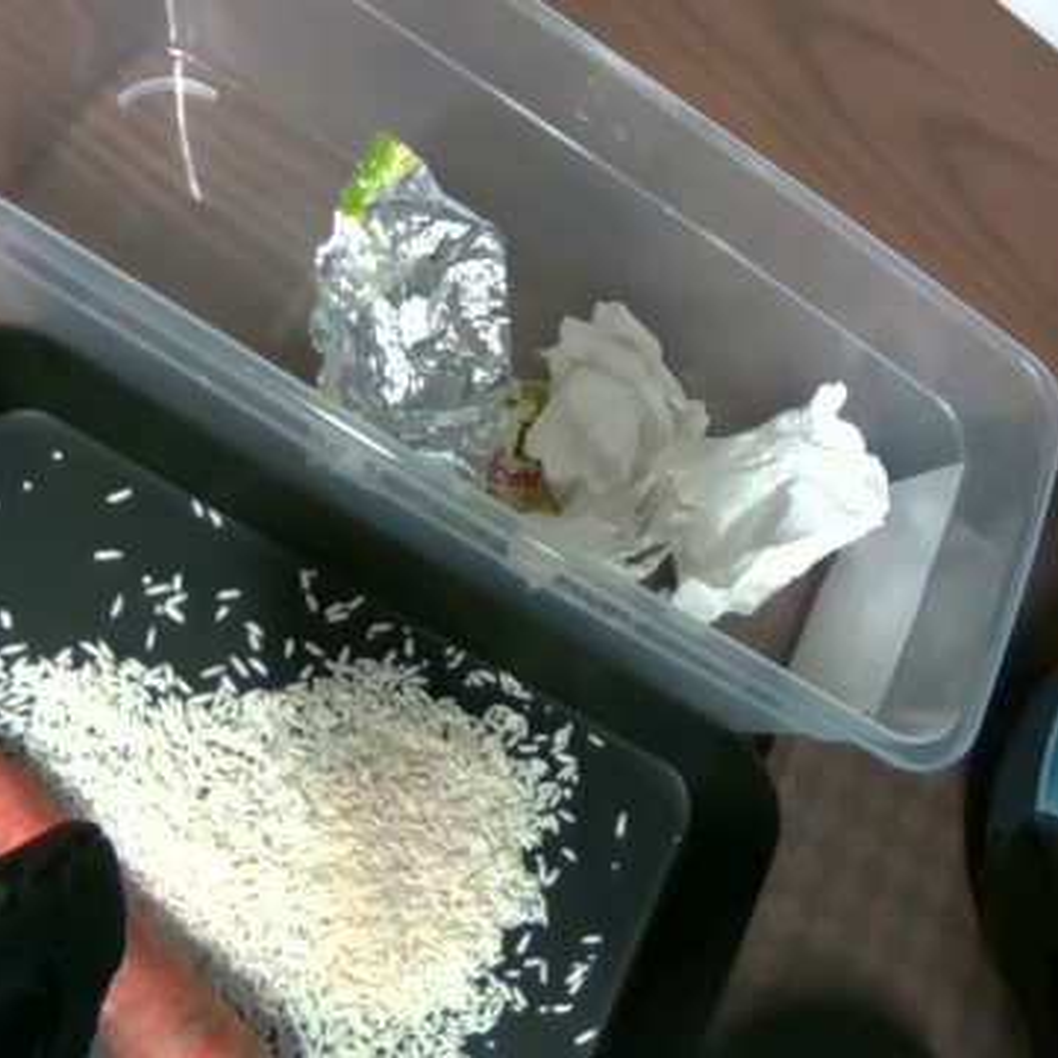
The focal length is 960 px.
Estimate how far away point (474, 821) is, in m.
0.289
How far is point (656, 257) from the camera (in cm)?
30.3
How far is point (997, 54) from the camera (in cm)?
45.6
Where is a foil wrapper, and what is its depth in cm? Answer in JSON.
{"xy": [412, 254], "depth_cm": 28.5}
